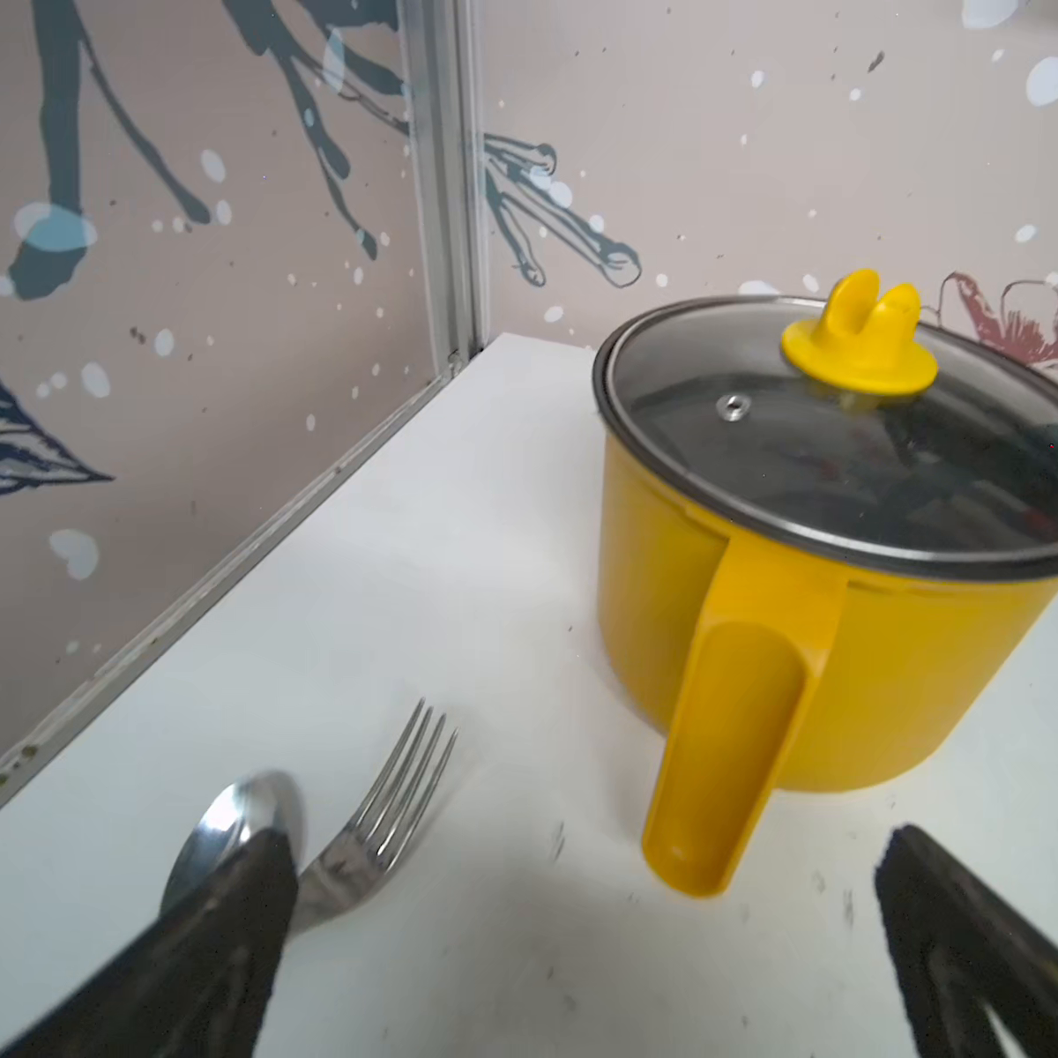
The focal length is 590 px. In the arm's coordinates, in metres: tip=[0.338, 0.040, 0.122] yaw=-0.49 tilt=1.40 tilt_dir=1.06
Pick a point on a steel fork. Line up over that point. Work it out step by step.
Steel fork: at (382, 825)
Going straight down, the gripper lands: below the image
Error right in the image ≈ -0.061 m
Error up in the image ≈ 0.056 m
Image right, in the arm's axes = (cos(yaw), sin(yaw)) = (cos(-0.49), sin(-0.49)) = (0.882, -0.471)
Image up, in the arm's axes = (-sin(yaw), cos(yaw)) = (0.471, 0.882)
Move = error right · image right + error up · image up = -0.061 · (0.882, -0.471) + 0.056 · (0.471, 0.882) = (-0.027, 0.078) m
Goal = tip + move = (0.338, 0.040) + (-0.027, 0.078) = (0.311, 0.118) m
Distance to move = √((-0.027)² + 0.078²) = 0.083 m
Lined up to begin with (within 0.02 m)? 0.083 ≥ 0.02, so no
